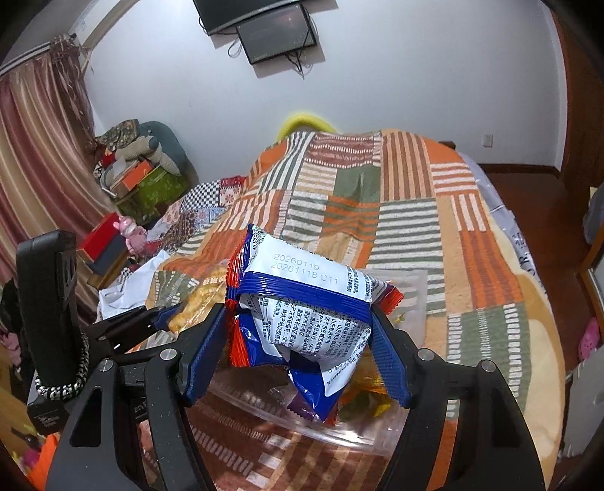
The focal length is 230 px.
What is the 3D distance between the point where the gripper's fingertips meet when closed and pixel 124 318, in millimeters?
152

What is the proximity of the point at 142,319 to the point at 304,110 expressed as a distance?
141.6cm

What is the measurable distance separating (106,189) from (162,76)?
92.9 cm

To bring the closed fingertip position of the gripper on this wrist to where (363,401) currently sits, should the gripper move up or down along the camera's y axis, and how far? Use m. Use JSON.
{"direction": "down", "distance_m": 0.099}

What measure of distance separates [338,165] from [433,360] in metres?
0.544

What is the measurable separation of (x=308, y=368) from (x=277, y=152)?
699 millimetres

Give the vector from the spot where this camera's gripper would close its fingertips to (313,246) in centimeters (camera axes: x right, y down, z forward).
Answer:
(2.9, -4.4, 27.1)

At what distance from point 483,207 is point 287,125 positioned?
1.248 metres

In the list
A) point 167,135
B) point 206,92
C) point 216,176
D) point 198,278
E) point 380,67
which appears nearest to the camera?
point 198,278

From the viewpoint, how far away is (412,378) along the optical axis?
0.062m

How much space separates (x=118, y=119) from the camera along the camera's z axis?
4.302ft

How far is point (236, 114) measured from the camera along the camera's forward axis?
1291 millimetres

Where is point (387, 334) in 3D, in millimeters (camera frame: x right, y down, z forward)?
(37, 33, 85)

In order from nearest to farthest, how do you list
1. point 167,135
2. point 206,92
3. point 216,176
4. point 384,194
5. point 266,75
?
point 384,194, point 266,75, point 206,92, point 167,135, point 216,176

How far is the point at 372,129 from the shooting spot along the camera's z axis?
1244 millimetres

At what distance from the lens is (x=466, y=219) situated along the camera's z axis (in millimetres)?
335

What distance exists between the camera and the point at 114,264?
899mm

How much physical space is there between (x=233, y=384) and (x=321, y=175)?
0.463m

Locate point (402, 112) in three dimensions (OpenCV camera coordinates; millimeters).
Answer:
(642, -831, 1115)

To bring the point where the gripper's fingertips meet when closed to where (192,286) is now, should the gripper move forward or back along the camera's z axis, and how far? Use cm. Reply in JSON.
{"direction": "forward", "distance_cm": 22.0}

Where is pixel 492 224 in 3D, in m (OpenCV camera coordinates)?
(0.350, -0.047, 0.304)

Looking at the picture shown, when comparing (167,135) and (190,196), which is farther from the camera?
(167,135)

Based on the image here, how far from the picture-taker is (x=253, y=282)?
0.320 ft

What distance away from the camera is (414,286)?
7.37 inches

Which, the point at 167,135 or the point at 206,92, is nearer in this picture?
the point at 206,92

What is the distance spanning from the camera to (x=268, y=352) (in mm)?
98

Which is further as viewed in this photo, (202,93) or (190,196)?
(202,93)
